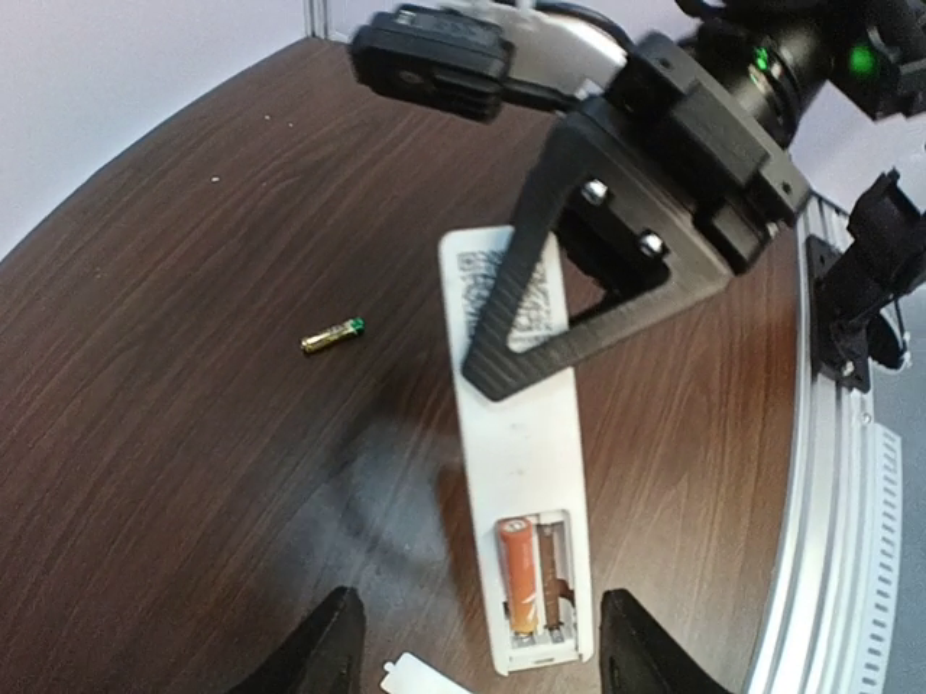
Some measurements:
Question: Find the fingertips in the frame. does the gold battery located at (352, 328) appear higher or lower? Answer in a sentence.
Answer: In the frame, the gold battery located at (352, 328) appears higher than the fingertips.

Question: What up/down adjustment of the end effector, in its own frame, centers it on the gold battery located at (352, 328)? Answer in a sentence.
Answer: In the gripper's own frame, the vertical correction needed to align with the gold battery located at (352, 328) is 2.2cm down.

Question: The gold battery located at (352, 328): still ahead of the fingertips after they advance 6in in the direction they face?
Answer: Yes

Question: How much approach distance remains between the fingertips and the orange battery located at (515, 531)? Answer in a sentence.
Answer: The axial distance from the jaws to the orange battery located at (515, 531) is 4.2cm.

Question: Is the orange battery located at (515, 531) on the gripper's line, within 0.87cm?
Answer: No

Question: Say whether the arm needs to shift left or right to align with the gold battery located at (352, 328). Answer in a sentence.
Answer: The gold battery located at (352, 328) is positioned to the gripper's left.

